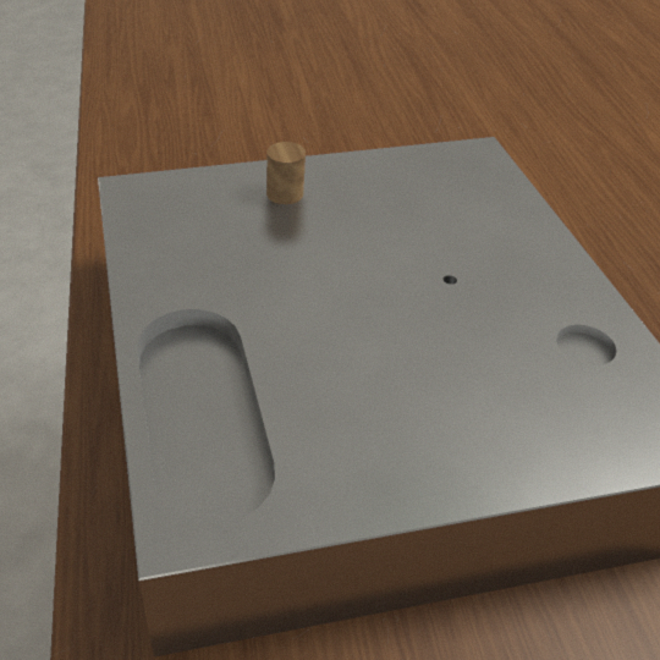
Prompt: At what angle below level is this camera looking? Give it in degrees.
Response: approx. 44°

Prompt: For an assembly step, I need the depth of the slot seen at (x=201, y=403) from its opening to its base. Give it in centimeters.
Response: approx. 0.9 cm

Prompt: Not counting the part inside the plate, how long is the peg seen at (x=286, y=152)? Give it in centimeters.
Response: approx. 2.3 cm

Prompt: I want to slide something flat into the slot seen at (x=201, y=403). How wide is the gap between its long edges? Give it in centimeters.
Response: approx. 4.1 cm

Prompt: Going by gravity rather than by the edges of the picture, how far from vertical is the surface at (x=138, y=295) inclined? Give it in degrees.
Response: approx. 90°

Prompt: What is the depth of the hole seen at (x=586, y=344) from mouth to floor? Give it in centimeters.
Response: approx. 0.5 cm

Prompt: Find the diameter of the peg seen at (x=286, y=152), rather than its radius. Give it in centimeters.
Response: approx. 1.8 cm

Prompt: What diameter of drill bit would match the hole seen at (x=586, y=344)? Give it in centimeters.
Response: approx. 2.3 cm

